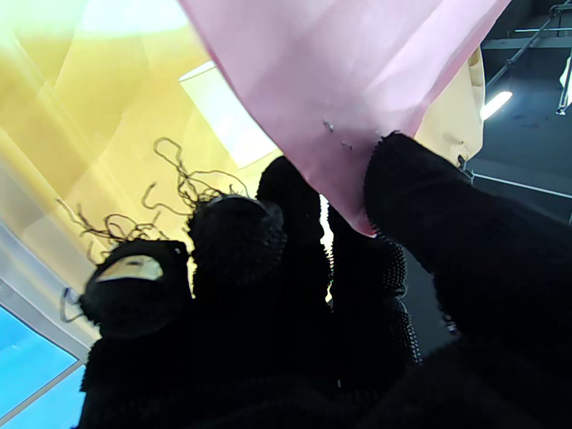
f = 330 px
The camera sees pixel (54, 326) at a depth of 17.9 in.
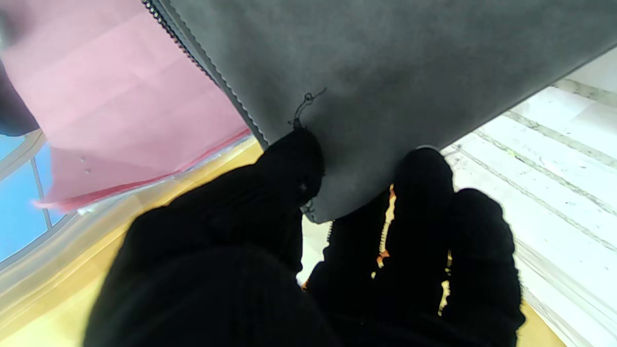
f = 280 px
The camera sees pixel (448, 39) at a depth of 4.3 in.
